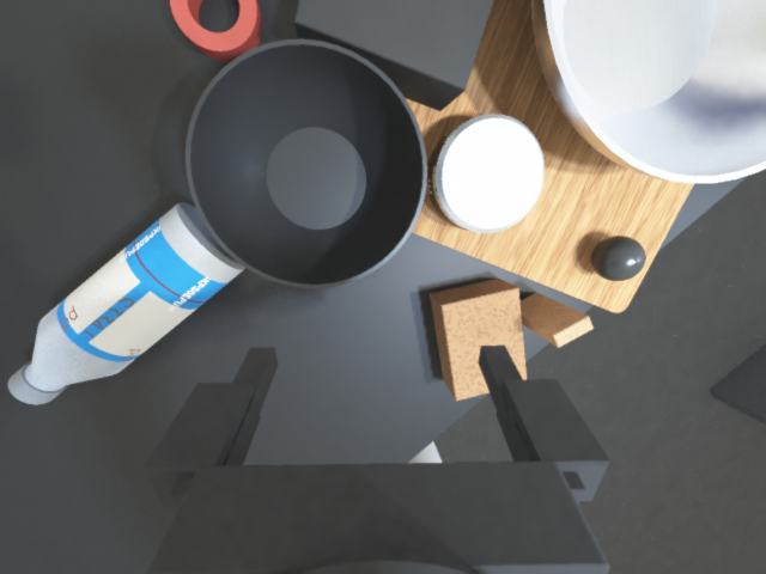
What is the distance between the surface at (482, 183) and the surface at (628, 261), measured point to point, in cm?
14.1

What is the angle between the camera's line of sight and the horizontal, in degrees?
74

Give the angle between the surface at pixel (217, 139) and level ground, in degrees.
74

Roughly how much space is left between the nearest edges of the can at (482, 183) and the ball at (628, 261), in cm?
8.0

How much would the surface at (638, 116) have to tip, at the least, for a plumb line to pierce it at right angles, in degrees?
35

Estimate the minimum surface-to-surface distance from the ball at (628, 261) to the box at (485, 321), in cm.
7.8

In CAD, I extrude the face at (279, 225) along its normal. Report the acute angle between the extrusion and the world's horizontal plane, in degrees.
48

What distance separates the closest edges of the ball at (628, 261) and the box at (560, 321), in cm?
4.7

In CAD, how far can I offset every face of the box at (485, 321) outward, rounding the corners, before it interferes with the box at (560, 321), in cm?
0.6

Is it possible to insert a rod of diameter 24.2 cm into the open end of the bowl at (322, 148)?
nope

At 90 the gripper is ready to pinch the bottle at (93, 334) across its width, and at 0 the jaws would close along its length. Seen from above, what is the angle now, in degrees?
38

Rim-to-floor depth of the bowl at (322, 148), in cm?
6.6

